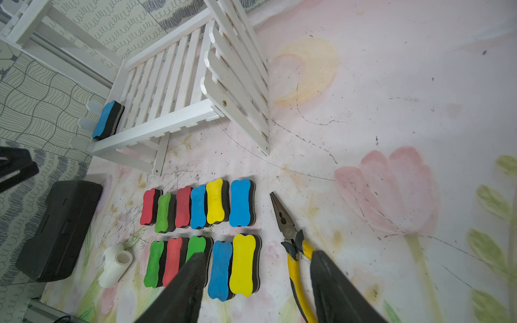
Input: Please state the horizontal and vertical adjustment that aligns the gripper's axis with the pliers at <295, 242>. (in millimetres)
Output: In gripper coordinates, pointing the fingers straight at the pliers at <295, 242> calls for a shift of 51 mm to the right and 113 mm down.
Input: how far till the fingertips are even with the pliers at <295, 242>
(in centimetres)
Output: 10.5 cm.
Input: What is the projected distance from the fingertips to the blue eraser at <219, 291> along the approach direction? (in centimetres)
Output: About 8.8 cm.
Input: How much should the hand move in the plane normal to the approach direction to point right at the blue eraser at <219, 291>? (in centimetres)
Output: Move 5.3 cm to the left and 18.5 cm down.
